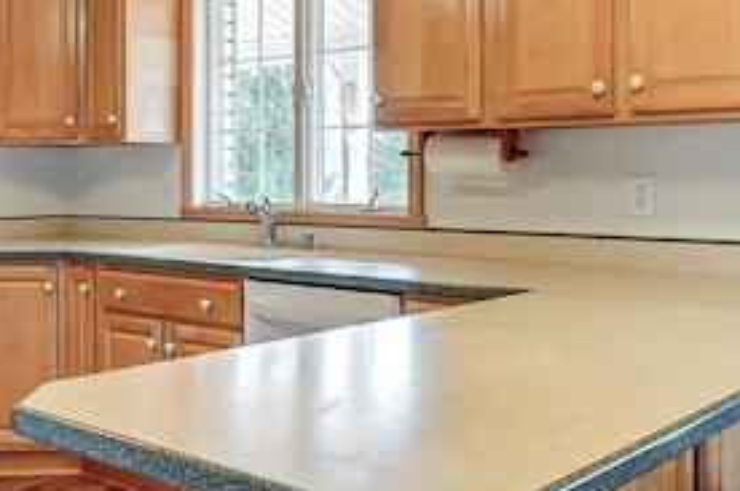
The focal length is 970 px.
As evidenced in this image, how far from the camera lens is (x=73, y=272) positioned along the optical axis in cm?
386

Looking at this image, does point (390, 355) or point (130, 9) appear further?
point (130, 9)

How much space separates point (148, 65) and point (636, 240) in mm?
2293

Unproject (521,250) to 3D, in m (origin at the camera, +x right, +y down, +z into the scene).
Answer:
(0.50, 0.01, 3.23)

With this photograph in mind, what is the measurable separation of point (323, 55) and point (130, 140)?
959mm

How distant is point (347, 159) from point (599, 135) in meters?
1.12

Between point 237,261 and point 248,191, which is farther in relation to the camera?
point 248,191

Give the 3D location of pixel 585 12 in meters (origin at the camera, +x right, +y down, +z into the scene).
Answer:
(0.59, -0.65, 2.67)

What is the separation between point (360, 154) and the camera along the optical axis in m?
3.77

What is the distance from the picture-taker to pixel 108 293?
3.73 metres

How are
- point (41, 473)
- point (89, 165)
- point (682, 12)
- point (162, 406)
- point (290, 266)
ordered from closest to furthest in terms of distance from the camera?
point (162, 406), point (682, 12), point (290, 266), point (41, 473), point (89, 165)

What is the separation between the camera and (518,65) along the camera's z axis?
9.27 feet

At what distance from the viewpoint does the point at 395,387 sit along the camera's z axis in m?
1.38

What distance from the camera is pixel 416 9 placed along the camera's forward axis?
10.0ft

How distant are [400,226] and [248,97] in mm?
1064

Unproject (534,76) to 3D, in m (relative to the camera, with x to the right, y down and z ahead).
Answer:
(0.47, -0.49, 2.79)

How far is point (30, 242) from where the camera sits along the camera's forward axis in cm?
435

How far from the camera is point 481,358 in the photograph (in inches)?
62.8

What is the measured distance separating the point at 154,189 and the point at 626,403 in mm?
3484

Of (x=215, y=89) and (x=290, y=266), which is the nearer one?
(x=290, y=266)

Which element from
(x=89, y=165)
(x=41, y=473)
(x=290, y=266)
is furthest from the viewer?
(x=89, y=165)

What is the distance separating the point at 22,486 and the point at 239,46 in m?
2.01

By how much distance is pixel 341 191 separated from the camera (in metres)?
3.84
